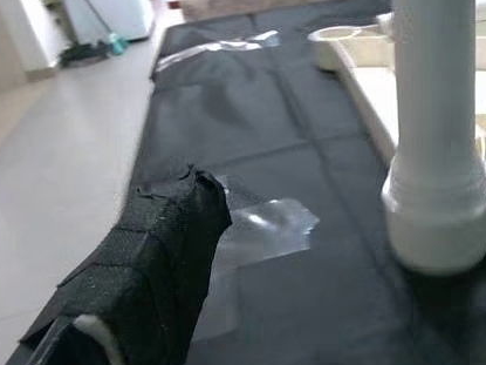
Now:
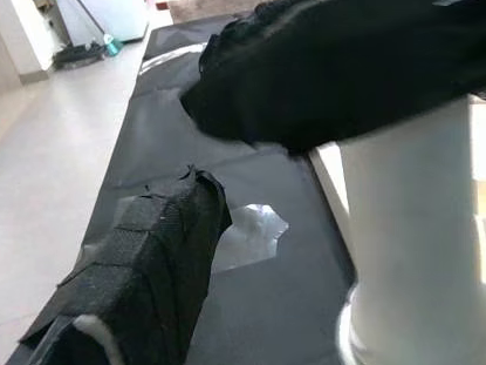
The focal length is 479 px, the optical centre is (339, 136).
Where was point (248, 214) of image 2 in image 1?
[278, 207]
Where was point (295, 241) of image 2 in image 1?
[327, 234]
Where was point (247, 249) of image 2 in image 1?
[278, 241]
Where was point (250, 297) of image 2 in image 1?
[286, 286]
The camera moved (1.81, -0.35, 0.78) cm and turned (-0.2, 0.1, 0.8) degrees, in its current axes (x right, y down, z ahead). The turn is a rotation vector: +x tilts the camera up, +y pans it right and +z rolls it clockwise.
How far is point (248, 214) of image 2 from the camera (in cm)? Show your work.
Same point in image 1: (278, 207)
Lens distortion: small
Corrected for the turn = (278, 207) rotated by (0.2, -0.1, -0.8) degrees = (278, 206)
Parallax in x = 278 − 248 = 30 px
Pixels from centre = 278 − 339 = -61 px
Depth = (focal length × move right − pixels from centre × move ahead) / parallax = (479 × 1.81 − (-61) × 0.78) / 30 = (866.99 − (-47.58)) / 30 = 914.57 / 30 = 30.5 cm
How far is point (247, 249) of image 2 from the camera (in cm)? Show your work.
Same point in image 1: (278, 241)
Lens distortion: small
Corrected for the turn = (278, 241) rotated by (0.2, -0.1, -0.8) degrees = (279, 240)
Parallax in x = 279 − 247 = 32 px
Pixels from centre = 279 − 339 = -60 px
Depth = (focal length × move right − pixels from centre × move ahead) / parallax = (479 × 1.81 − (-60) × 0.78) / 32 = (866.99 − (-46.8)) / 32 = 913.79 / 32 = 28.6 cm
